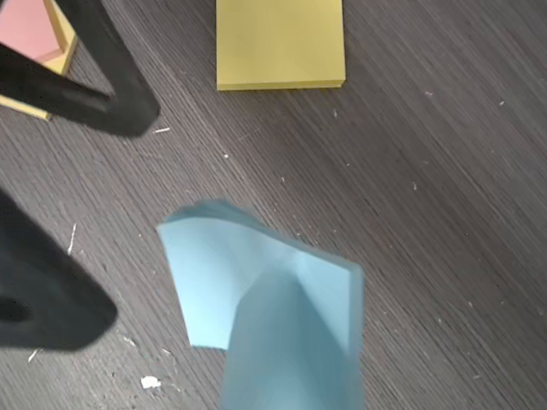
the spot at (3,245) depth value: 7.7 centimetres.
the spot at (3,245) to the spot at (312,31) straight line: 23.8 centimetres.
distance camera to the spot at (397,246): 28.5 centimetres.
